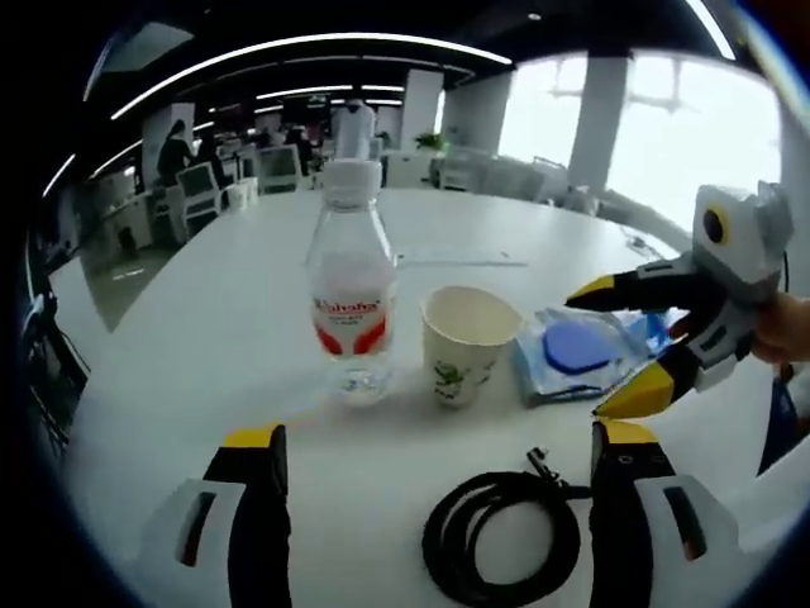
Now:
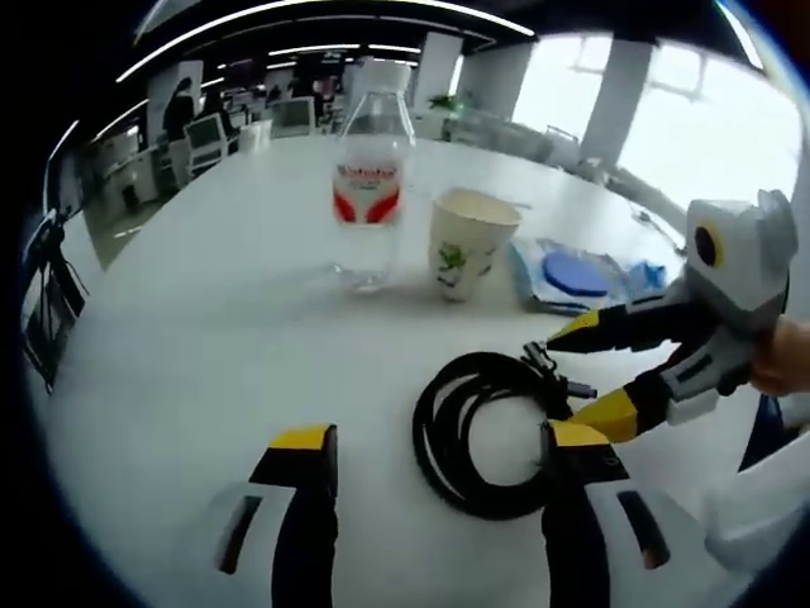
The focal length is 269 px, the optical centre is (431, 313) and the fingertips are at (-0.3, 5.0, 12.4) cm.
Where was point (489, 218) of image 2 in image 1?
[484, 338]
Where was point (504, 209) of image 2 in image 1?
[500, 309]
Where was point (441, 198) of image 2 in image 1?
[430, 307]
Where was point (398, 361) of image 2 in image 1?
[402, 484]
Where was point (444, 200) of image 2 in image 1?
[434, 309]
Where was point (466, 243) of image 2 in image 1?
[462, 362]
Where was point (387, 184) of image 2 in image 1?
[370, 317]
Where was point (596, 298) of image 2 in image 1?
[600, 369]
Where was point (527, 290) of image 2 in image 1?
[528, 384]
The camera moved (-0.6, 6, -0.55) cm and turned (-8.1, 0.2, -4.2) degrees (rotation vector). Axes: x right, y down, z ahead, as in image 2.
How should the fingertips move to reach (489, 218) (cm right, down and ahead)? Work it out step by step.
Same point in image 1: (484, 338)
Lens distortion: too large to triangulate
Depth by eye ~ 21.7 cm
Right of the camera ~ 5.0 cm
Down from the camera ~ -8.1 cm
Offset = (right, down, depth) - fingertips = (5.0, -8.1, 21.7) - (-0.3, 5.0, 12.4) = (5.3, -13.1, 9.3) cm
If I closed now, would that point be between the fingertips? no
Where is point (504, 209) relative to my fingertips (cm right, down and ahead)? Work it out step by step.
Same point in image 1: (500, 309)
Lens distortion: too large to triangulate
Depth by eye ~ 21.0 cm
Right of the camera ~ 6.2 cm
Down from the camera ~ -8.8 cm
Offset = (right, down, depth) - fingertips = (6.2, -8.8, 21.0) - (-0.3, 5.0, 12.4) = (6.5, -13.8, 8.6) cm
If I closed now, would that point be between the fingertips? no
